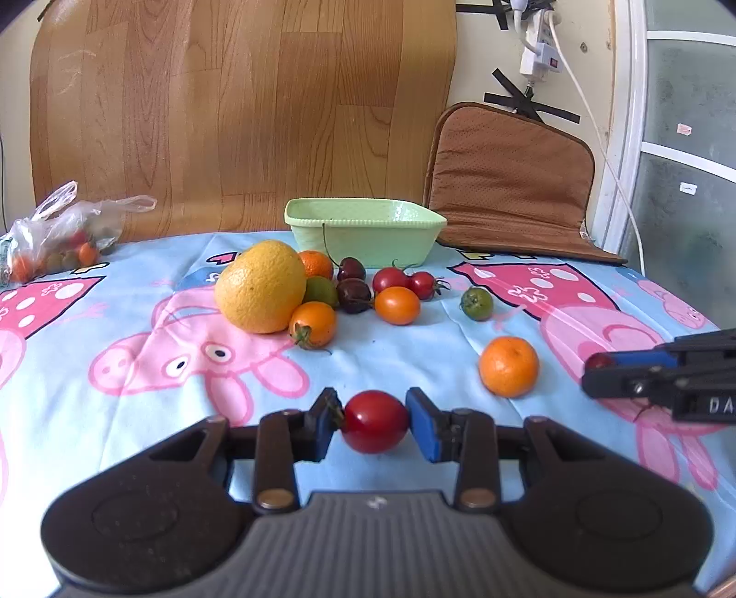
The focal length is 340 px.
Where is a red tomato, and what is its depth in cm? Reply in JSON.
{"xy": [375, 421], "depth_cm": 13.0}
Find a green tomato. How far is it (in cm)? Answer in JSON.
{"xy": [476, 303], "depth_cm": 26.3}
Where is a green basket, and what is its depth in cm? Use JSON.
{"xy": [363, 229], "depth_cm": 32.5}
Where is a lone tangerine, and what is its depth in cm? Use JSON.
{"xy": [508, 366], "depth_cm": 18.4}
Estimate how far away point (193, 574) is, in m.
0.036
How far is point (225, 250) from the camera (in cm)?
38.0
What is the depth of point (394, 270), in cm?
28.8
